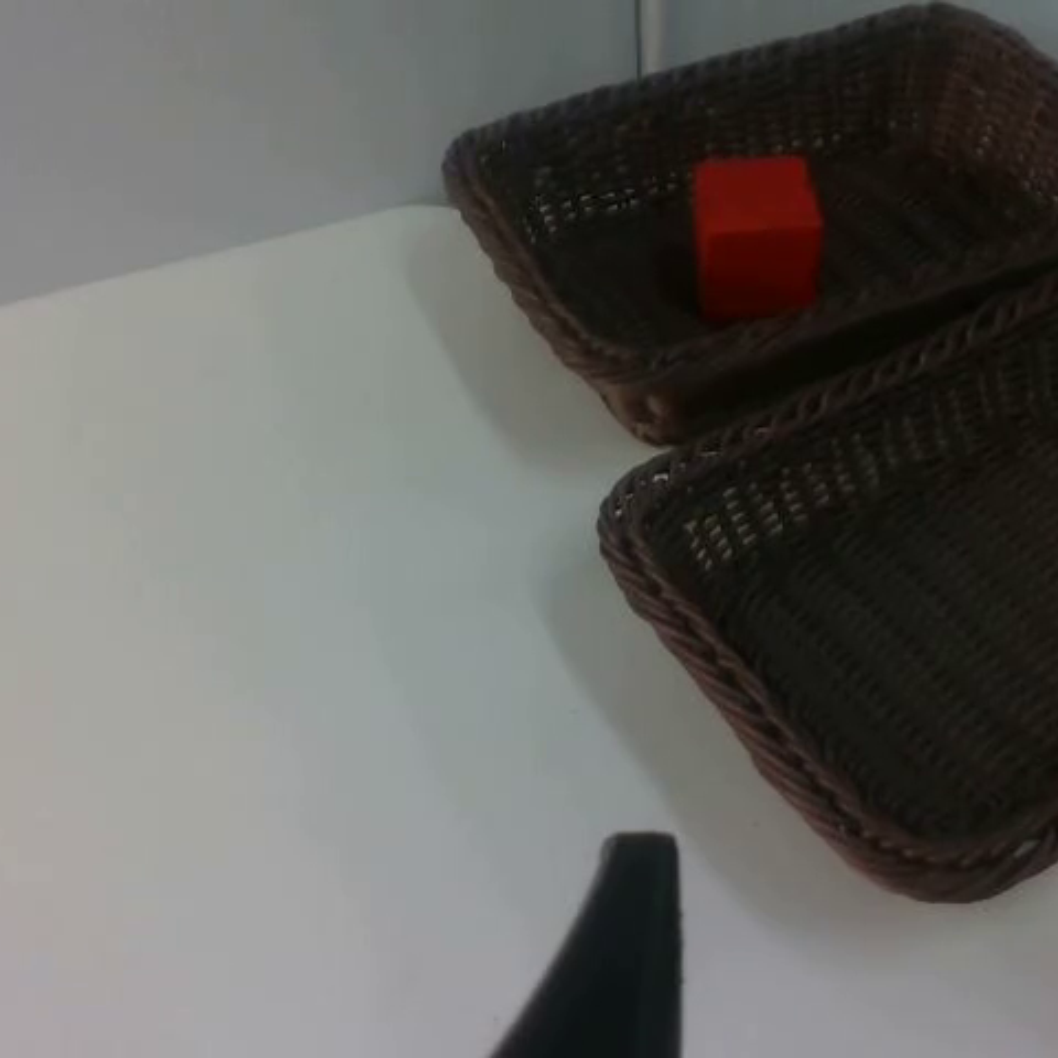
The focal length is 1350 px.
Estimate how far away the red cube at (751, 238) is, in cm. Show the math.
Actual span ~ 5.2 cm
Opposite edges: (698, 241), (821, 236)
Apparent span = sqrt((821 - 698)**2 + (241 - 236)**2) = 123 px
Distance from the camera = focal length * actual span / apparent span = 1350 * 5.2 / 123 = 57.1 cm
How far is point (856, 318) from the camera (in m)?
0.528
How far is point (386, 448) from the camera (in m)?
0.587
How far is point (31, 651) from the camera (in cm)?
52.0
